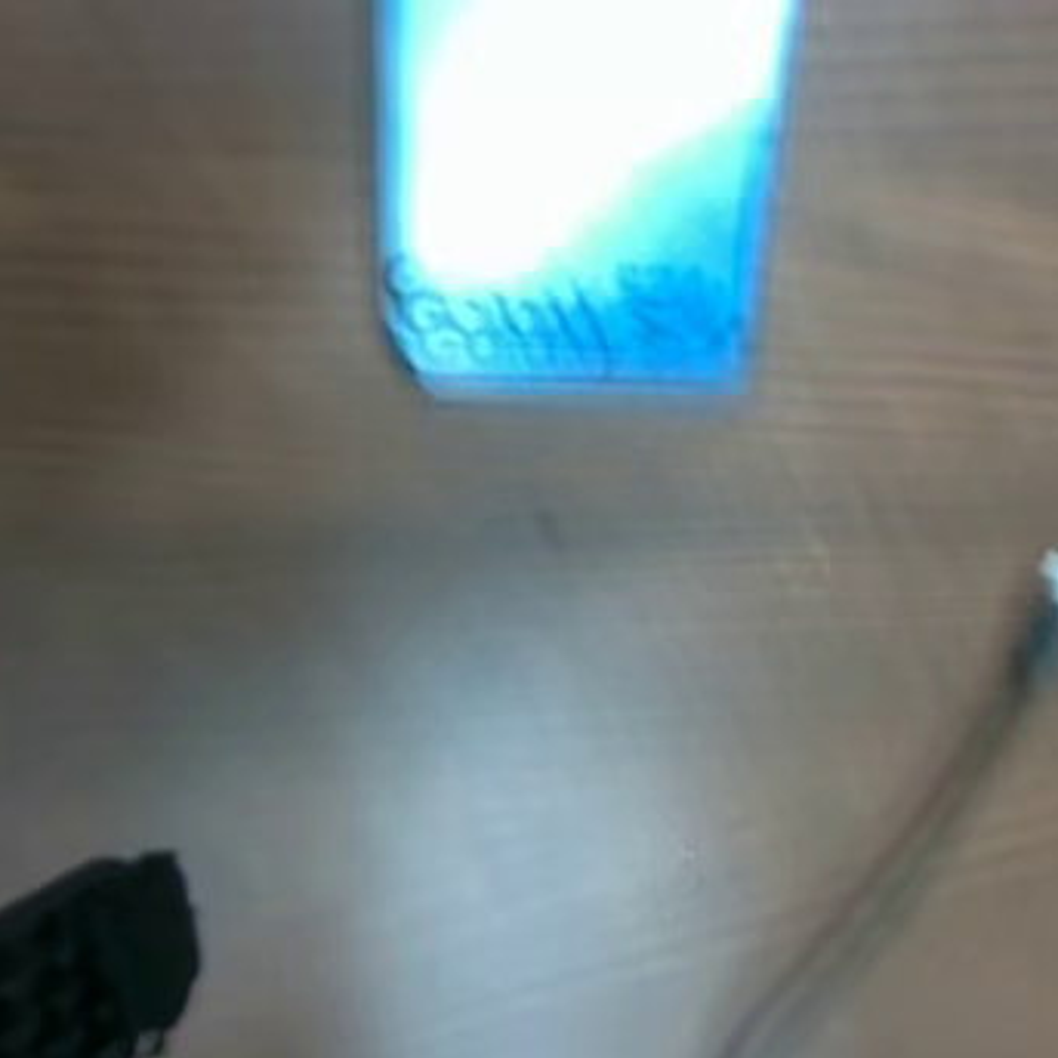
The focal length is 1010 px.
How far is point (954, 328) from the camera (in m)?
0.240
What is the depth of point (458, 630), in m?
0.238
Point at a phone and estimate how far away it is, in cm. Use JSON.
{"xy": [581, 112], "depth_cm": 19.7}
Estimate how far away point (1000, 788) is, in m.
0.299
